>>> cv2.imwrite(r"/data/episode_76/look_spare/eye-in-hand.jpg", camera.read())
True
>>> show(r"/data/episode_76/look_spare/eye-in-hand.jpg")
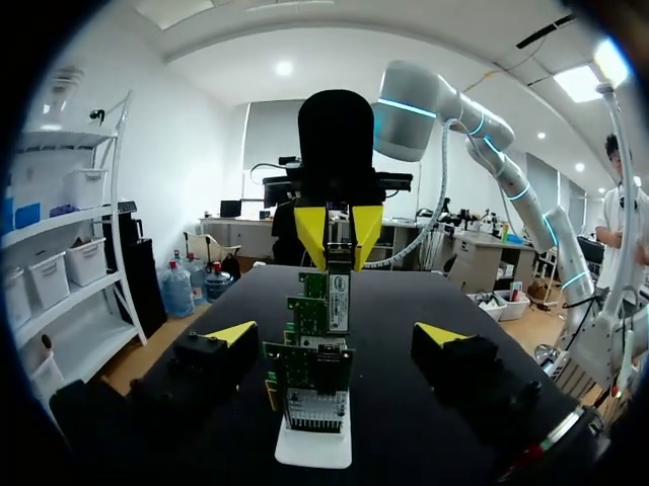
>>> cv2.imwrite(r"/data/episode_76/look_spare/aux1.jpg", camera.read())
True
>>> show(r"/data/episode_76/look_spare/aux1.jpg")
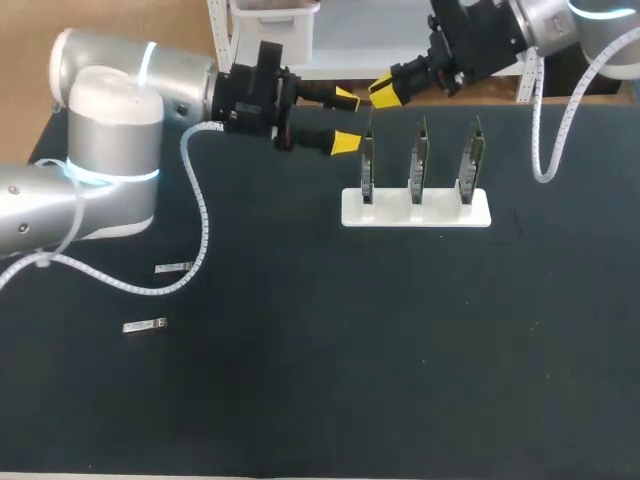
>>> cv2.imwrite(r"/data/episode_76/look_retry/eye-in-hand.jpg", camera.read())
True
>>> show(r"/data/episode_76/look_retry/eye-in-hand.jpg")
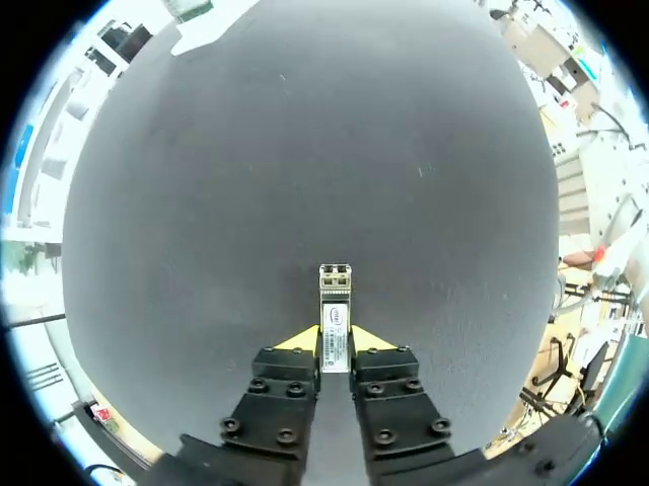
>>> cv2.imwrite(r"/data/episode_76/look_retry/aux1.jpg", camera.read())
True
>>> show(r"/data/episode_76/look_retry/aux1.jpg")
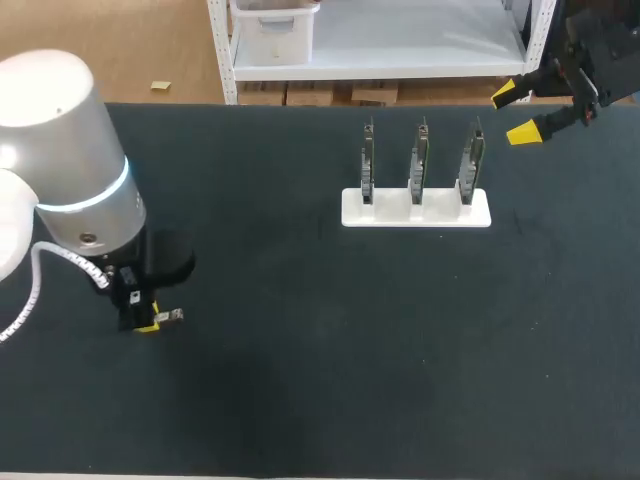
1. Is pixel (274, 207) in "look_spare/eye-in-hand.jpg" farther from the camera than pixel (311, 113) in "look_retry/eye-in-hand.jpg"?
yes
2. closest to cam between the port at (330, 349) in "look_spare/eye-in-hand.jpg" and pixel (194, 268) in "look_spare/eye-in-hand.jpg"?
the port at (330, 349) in "look_spare/eye-in-hand.jpg"
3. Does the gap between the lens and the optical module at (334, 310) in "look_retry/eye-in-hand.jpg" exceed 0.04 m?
yes
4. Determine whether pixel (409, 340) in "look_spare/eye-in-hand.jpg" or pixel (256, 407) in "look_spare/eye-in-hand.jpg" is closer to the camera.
pixel (256, 407) in "look_spare/eye-in-hand.jpg"
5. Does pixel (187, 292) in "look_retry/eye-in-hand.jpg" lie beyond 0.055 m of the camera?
yes
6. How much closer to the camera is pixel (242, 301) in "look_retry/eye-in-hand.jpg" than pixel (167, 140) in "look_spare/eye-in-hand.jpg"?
1.45 m
